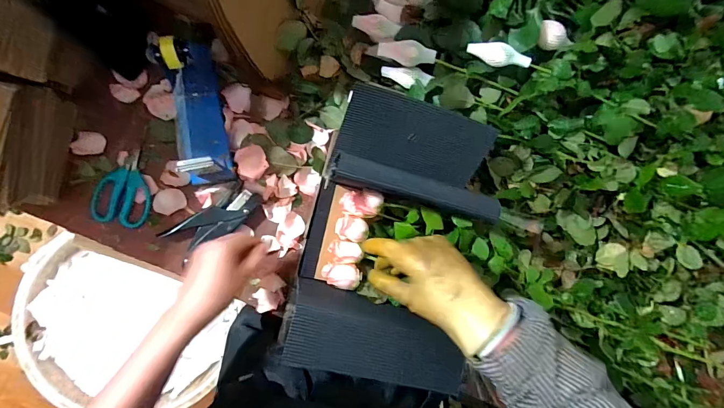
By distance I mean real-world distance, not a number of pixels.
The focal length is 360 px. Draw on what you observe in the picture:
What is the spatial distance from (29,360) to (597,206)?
4.557 ft

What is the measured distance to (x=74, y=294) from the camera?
101.0 centimetres

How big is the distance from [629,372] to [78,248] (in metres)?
1.32

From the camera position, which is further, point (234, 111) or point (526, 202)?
point (526, 202)

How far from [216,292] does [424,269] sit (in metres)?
0.24

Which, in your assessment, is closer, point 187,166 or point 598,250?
point 187,166

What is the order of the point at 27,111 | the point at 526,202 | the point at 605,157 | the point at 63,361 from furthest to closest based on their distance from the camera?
1. the point at 63,361
2. the point at 526,202
3. the point at 605,157
4. the point at 27,111

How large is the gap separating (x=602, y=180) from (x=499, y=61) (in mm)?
267

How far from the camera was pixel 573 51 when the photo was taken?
0.52 m

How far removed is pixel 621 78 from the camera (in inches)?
21.38

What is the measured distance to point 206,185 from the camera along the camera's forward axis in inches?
21.28

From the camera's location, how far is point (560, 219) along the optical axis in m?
0.63

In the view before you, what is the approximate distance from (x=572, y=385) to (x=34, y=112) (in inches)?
26.20

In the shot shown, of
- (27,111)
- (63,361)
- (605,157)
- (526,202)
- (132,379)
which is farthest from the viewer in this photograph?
(63,361)

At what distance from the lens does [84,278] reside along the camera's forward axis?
102.5 centimetres

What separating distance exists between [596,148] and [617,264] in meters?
0.23

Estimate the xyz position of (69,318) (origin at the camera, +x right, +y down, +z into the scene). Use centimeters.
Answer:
(-81.9, 32.1, 100.7)

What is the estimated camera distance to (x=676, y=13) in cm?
48.2

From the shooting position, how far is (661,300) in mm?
673

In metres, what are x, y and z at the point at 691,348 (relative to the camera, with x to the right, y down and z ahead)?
(0.639, 0.280, 0.698)

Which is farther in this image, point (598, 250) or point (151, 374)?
point (598, 250)

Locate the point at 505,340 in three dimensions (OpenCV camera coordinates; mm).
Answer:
(136, 129, 341)

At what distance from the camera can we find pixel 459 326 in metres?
0.35
